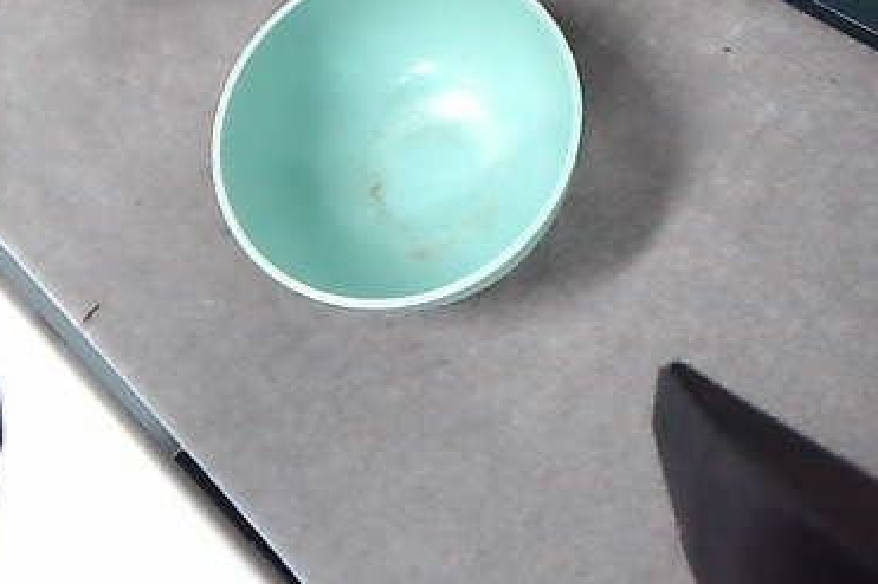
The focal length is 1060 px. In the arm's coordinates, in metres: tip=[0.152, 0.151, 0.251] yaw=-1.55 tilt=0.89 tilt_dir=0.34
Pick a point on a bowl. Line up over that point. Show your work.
Bowl: pixel (401, 112)
Where the gripper would land: (604, 568)
Offset right in the picture ≈ -0.054 m
Offset up in the picture ≈ 0.155 m
Picture right, in the arm's axes = (cos(yaw), sin(yaw)) = (cos(-1.55), sin(-1.55)) = (0.021, -1.000)
Picture up, in the arm's axes = (-sin(yaw), cos(yaw)) = (1.000, 0.021)
Move = offset right * picture right + offset up * picture up = -0.054 * (0.021, -1.000) + 0.155 * (1.000, 0.021) = (0.154, 0.057) m
New position = tip + move = (0.152, 0.151) + (0.154, 0.057) = (0.306, 0.208) m
Distance to move = sqrt(0.154^2 + 0.057^2) = 0.164 m
Lined up to begin with (within 0.02 m)? 0.164 >= 0.02, so no
